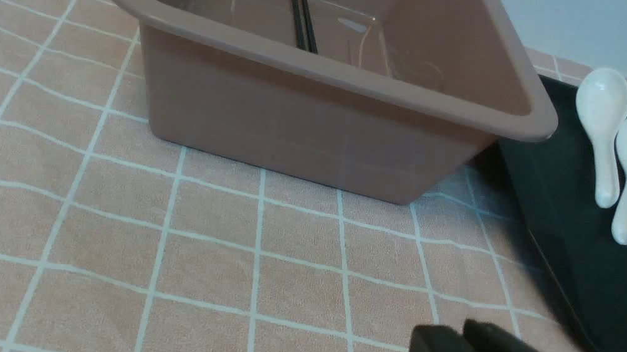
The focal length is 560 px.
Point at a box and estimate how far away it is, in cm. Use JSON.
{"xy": [304, 119], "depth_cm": 28.0}
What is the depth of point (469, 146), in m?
0.278
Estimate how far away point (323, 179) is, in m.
0.322
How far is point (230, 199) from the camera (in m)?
0.300
